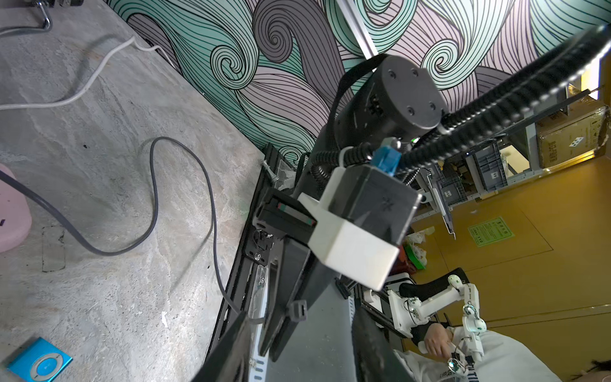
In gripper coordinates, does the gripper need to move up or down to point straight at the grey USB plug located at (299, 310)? down
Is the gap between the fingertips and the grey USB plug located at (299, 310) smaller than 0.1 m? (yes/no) yes
